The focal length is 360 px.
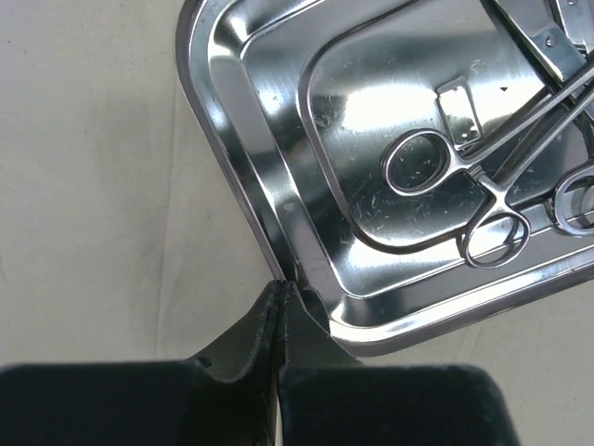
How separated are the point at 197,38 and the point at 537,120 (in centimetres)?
13.3

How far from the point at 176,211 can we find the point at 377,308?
9.5 cm

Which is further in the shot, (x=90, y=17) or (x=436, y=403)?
(x=90, y=17)

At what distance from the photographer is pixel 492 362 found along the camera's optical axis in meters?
0.166

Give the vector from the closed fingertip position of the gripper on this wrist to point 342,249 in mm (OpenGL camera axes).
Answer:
(25, 15, -1)

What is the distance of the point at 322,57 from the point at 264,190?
2.13 inches

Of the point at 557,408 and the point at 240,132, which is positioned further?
the point at 557,408

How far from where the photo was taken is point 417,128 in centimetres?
13.8

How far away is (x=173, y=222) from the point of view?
0.154 meters

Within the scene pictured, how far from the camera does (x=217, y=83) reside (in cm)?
13.6

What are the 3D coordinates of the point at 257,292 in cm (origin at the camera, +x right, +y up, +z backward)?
(-2.0, -2.9, -16.0)

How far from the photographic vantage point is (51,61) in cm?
14.0

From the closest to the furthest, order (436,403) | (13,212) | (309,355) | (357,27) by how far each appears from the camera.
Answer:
(436,403) → (309,355) → (357,27) → (13,212)

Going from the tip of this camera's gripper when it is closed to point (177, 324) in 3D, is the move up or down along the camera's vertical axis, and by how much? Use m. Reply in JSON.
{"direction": "down", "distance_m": 0.021}

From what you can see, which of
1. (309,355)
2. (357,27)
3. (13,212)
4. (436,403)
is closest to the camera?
(436,403)

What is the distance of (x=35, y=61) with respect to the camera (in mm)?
140

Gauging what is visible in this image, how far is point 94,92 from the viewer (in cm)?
14.2

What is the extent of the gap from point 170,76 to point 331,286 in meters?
0.106

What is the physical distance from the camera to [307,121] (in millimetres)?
138

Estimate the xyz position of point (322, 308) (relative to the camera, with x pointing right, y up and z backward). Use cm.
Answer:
(0.8, -3.4, -15.0)

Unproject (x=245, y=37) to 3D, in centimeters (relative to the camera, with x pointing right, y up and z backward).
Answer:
(-2.1, 6.9, -13.2)

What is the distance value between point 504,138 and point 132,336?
181 mm

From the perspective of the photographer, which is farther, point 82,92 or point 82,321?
point 82,321

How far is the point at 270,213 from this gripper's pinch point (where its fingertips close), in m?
0.030

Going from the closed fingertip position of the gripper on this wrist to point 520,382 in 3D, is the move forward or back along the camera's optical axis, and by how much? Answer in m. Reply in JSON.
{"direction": "forward", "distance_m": 0.022}

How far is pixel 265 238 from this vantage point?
0.146 meters

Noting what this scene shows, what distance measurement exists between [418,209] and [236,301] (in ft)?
0.287
